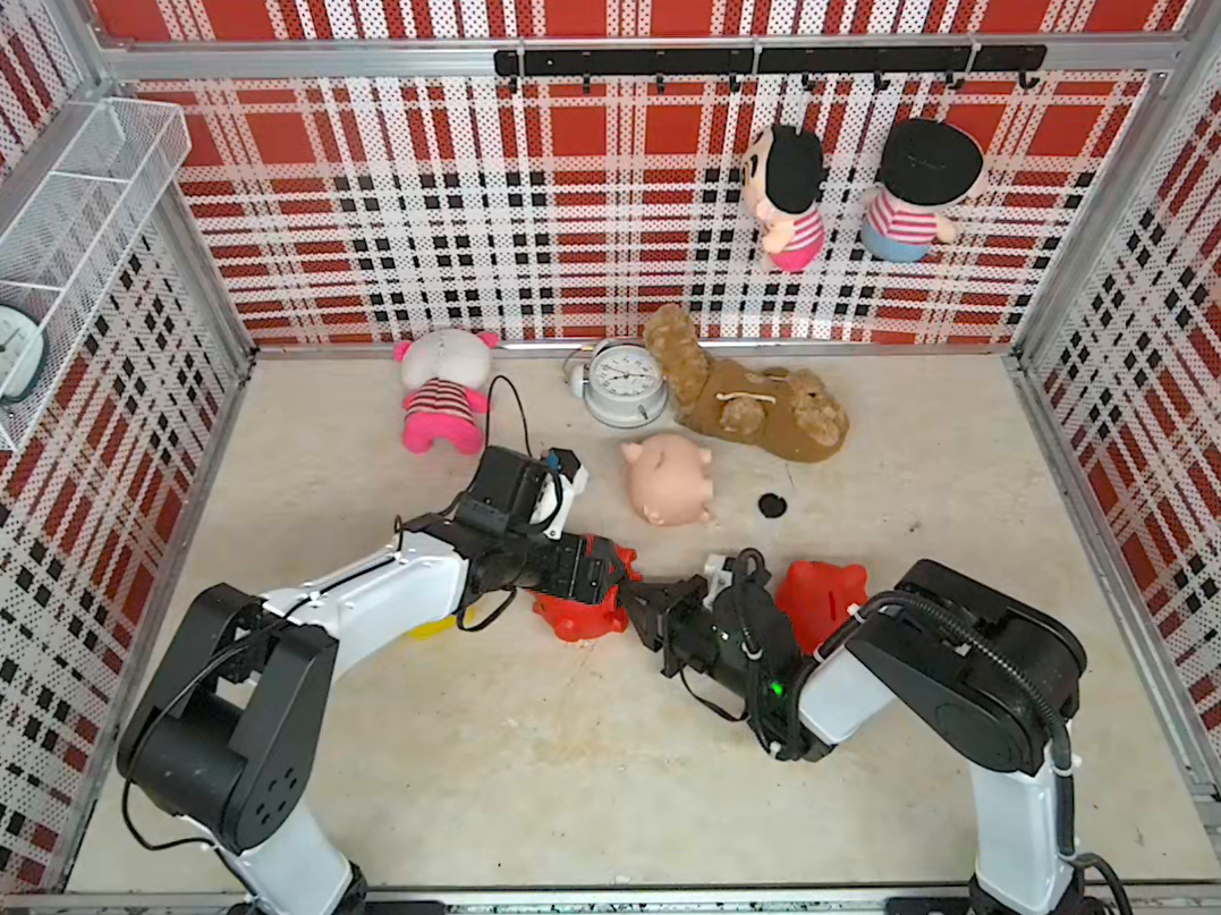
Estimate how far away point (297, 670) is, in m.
0.47
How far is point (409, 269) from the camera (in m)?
1.18
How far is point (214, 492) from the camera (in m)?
1.08
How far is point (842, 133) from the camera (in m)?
1.02
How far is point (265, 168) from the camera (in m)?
1.04
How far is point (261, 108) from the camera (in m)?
0.98
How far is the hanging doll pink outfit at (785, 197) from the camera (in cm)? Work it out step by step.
Endpoints: (785, 125), (785, 269)
Actual size ≈ 16.6 cm
Size in pixels = 269 - 125 = 144 px
Focal length ≈ 830 px
Distance = focal length * actual size / size in pixels = 830 * 16.6 / 144 = 95.7 cm
